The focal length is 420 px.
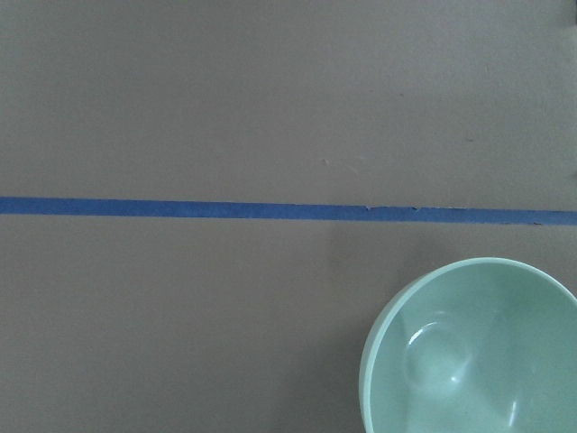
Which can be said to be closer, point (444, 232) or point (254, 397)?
point (254, 397)

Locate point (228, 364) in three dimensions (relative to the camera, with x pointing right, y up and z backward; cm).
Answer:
(-3.6, -8.6, -24.8)

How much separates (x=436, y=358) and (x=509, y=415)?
54 millimetres

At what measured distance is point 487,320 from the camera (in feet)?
0.83

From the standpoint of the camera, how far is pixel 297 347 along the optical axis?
10.03 inches

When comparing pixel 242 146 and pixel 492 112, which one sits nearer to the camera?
pixel 242 146

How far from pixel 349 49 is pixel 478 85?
0.09m

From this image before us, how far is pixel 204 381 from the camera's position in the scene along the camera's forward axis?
245 mm

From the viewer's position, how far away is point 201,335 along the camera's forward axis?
24.7cm

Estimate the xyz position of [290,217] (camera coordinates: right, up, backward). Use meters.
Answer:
(0.001, 0.001, -0.262)

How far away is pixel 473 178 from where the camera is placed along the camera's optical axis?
11.16 inches

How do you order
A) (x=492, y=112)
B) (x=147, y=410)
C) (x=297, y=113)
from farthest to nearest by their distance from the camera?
(x=492, y=112) → (x=297, y=113) → (x=147, y=410)

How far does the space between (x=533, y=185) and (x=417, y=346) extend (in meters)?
0.14

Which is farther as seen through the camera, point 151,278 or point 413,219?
point 413,219

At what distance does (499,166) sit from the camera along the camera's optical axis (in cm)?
28.7

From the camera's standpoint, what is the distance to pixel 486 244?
0.28m

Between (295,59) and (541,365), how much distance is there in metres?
0.24

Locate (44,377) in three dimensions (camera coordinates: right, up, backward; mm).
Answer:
(-136, -88, -233)

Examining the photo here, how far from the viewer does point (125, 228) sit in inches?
9.73

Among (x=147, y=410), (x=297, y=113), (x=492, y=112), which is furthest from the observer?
(x=492, y=112)

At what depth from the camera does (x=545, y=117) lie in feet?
0.97

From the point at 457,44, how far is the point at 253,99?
0.491ft
